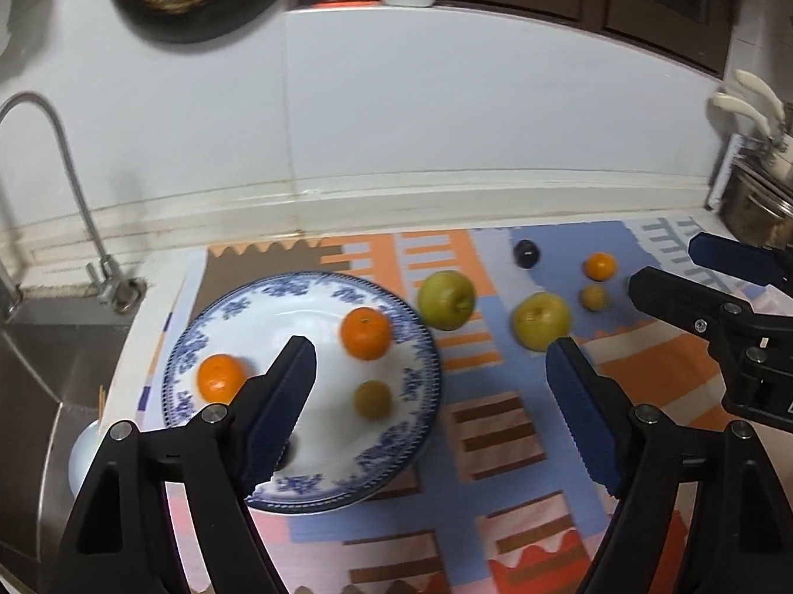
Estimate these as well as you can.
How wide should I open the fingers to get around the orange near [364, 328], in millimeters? about 38 mm
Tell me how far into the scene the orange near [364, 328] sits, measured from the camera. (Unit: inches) about 10.0 in
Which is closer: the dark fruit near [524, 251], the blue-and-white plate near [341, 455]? the blue-and-white plate
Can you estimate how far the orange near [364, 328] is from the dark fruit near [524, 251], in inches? about 7.5 in
